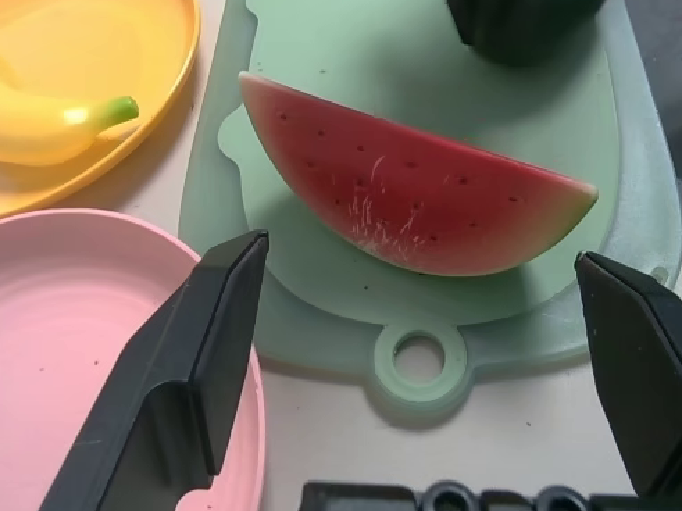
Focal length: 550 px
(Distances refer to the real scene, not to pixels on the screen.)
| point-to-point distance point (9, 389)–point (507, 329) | 7 inches |
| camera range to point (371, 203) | 7 inches |
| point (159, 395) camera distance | 3 inches |
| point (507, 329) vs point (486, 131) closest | point (507, 329) |
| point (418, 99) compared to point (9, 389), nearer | point (9, 389) |
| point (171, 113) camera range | 10 inches |
